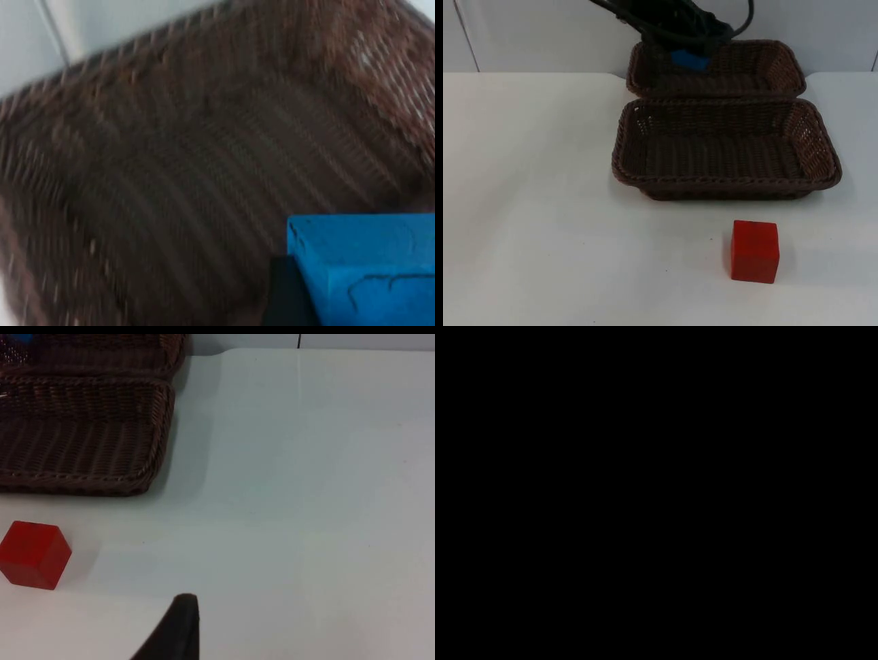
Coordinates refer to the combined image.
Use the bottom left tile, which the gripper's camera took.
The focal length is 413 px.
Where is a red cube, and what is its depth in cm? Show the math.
Pixel: (34, 554)
Endpoints: (31, 586), (39, 523)
Apparent span = sqrt((39 - 31)^2 + (586 - 523)^2) = 64 px
Actual span ≈ 6.5 cm
Distance = focal length * actual span / apparent span = 413 * 6.5 / 64 = 41.9 cm
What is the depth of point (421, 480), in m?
0.52
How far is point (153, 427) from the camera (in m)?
0.57
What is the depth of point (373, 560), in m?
0.44
